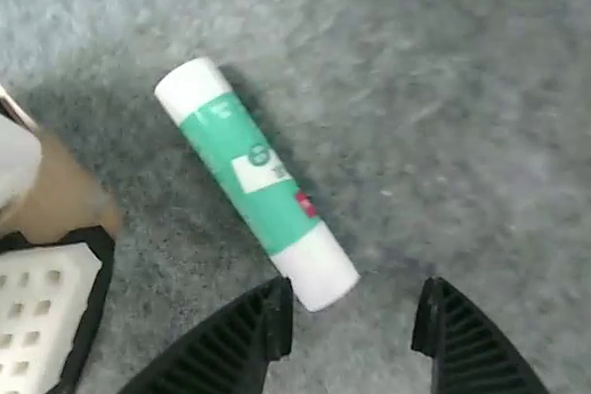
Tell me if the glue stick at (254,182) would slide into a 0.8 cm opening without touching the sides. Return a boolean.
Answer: False
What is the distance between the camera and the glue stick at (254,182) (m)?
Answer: 0.15
